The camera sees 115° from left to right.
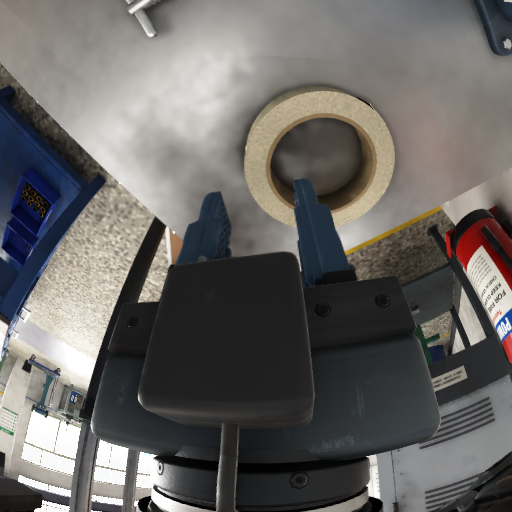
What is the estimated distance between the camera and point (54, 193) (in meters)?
0.91

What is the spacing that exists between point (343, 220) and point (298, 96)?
107mm

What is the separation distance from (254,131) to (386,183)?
0.352 feet

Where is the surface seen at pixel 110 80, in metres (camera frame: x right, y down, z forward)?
(-0.109, -0.132, 0.137)

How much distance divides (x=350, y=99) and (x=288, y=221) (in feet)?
0.35

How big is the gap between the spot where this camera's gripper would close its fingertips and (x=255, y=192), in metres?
0.03

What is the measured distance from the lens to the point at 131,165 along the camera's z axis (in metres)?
0.19

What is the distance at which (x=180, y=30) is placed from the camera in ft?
0.39

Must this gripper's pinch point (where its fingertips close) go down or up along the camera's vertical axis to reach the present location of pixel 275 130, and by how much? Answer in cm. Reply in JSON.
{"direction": "up", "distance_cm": 4.9}

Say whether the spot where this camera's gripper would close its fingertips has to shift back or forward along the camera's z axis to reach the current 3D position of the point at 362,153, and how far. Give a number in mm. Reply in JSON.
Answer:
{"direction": "forward", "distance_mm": 27}

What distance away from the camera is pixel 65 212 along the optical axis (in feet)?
2.67

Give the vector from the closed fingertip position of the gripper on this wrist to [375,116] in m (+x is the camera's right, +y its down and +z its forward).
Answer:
(0.076, -0.060, -0.016)

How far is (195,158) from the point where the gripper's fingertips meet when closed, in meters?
0.08

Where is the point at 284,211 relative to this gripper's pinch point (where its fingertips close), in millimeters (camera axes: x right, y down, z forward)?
(20, -3, 42)

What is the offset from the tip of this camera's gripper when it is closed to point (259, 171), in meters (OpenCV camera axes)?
(0.000, -0.027, 0.018)

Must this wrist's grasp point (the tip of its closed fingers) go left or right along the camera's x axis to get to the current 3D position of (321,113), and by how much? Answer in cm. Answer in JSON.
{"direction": "right", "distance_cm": 3.9}

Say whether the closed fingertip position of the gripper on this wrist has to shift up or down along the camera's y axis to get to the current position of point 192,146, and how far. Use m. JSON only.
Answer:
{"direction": "up", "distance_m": 0.053}

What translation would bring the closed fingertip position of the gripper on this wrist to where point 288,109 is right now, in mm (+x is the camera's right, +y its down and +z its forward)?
(18, -59, -15)

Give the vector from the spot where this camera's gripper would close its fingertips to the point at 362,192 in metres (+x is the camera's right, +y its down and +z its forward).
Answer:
(0.080, -0.017, 0.027)

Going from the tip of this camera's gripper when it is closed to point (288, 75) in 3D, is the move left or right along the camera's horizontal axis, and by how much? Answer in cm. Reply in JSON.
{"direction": "right", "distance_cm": 2.0}
